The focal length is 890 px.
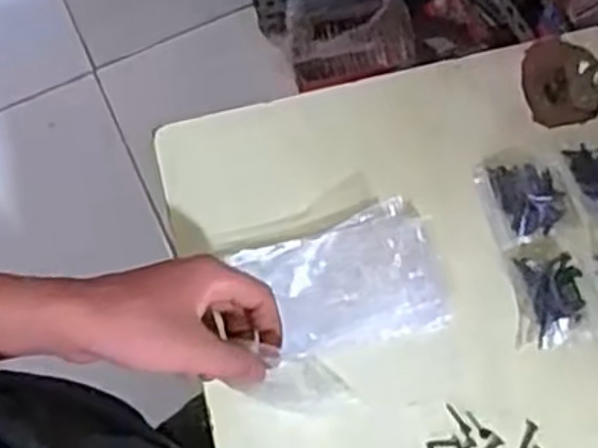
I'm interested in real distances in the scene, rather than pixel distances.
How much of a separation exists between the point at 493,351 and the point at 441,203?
0.401 feet

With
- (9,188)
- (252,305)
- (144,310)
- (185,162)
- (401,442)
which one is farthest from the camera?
(9,188)

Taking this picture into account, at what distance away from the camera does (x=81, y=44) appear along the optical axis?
1.652 metres

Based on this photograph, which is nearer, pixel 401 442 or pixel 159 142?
pixel 401 442

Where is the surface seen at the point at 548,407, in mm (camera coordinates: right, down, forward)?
(178, 130, 646)

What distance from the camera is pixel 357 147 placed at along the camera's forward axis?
72.3 centimetres

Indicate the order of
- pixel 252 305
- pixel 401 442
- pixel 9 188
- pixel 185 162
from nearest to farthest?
pixel 252 305, pixel 401 442, pixel 185 162, pixel 9 188

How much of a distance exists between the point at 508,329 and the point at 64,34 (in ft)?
4.047

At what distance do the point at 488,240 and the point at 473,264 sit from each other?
2.3cm

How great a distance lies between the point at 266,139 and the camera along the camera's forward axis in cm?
72.5

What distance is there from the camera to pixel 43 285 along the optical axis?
489 millimetres

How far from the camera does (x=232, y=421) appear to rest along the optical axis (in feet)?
2.138

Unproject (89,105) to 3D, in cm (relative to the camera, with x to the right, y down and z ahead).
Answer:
(-36.7, -20.6, 153.7)

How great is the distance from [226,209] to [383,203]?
0.125 m

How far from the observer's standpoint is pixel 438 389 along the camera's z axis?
65.8cm

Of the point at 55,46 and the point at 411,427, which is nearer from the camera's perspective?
the point at 411,427

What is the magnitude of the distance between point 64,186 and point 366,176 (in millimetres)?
959

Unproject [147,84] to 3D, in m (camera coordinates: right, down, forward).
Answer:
(-0.264, -0.242, 1.528)

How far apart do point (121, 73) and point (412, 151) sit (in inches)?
37.09

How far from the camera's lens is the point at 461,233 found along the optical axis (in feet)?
2.285

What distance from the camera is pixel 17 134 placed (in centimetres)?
153.4

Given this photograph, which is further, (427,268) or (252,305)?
(427,268)

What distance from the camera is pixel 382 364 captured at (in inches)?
26.25
